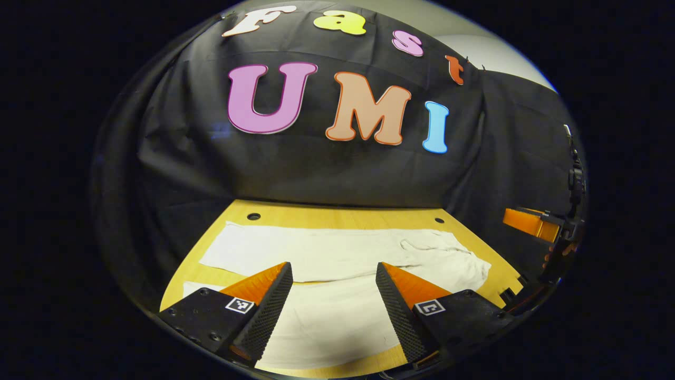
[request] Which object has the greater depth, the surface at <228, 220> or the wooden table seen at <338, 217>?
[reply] wooden table seen at <338, 217>
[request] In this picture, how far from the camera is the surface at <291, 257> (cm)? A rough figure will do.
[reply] 41
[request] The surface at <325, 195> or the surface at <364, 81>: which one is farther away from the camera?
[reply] surface at <325, 195>
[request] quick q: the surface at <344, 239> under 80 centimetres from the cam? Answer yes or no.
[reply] yes
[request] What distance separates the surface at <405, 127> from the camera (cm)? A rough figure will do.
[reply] 64
